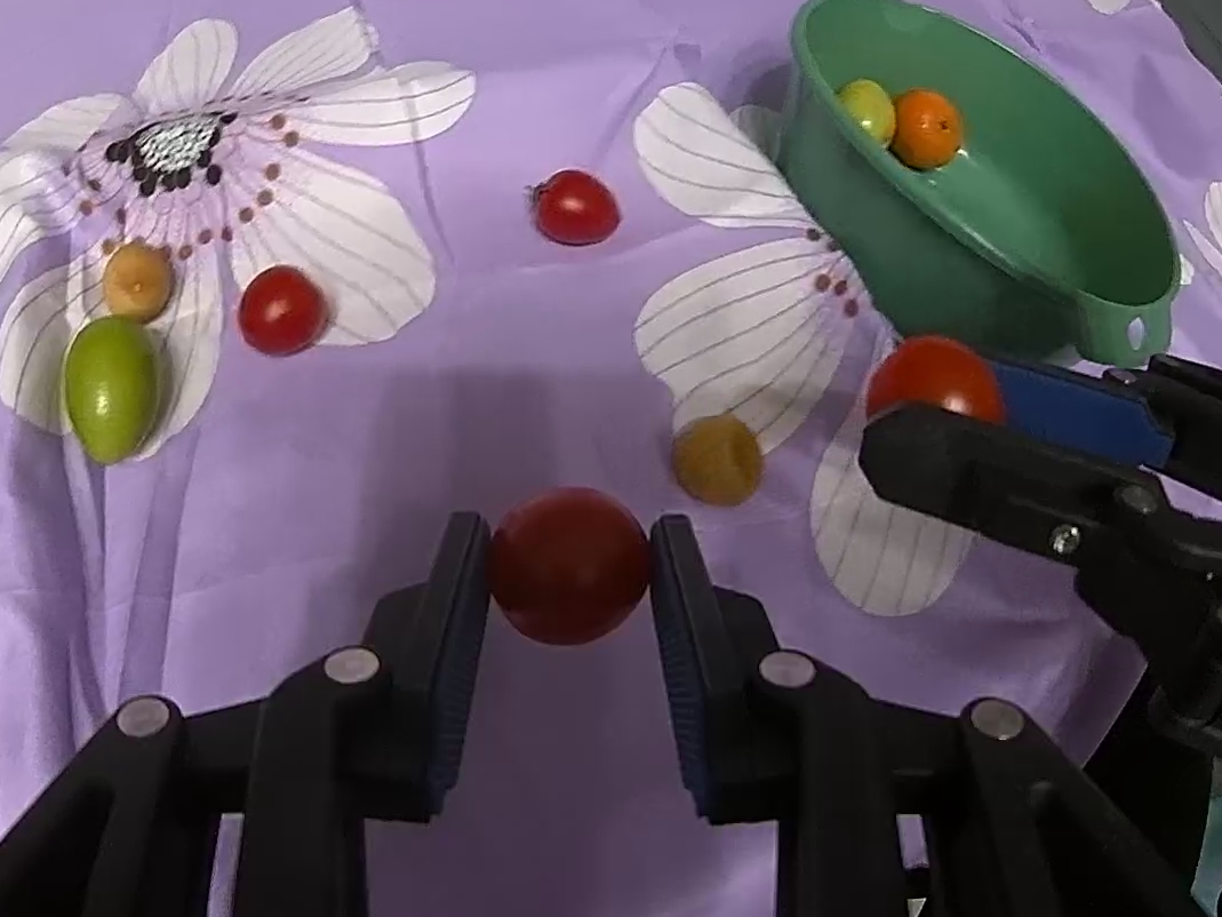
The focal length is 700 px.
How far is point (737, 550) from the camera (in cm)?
20.4
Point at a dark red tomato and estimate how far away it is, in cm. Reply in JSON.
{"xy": [568, 567], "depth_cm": 10.8}
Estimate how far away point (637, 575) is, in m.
0.114
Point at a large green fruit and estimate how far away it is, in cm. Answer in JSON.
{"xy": [111, 387], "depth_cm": 17.1}
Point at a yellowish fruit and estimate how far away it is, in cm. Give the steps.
Pixel: (717, 459)
Endpoints: (671, 460), (764, 460)
Size in pixels = 764 - 671 = 93 px
True size ~ 2.8 cm
Distance from the camera = focal length * true size / size in pixels = 700 * 2.8 / 93 = 21.1 cm
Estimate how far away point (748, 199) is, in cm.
25.7
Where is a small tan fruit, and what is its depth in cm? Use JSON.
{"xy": [137, 281], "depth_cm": 20.0}
